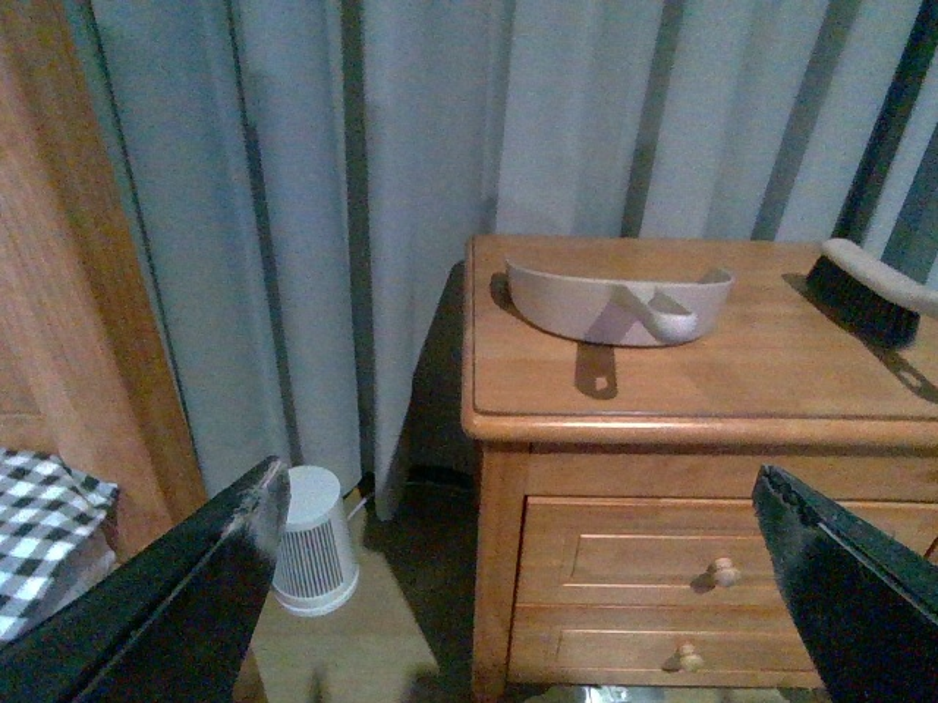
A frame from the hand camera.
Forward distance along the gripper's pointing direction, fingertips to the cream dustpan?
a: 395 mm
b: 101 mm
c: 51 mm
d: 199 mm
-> a
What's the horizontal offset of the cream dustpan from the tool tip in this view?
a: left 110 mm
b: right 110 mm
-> b
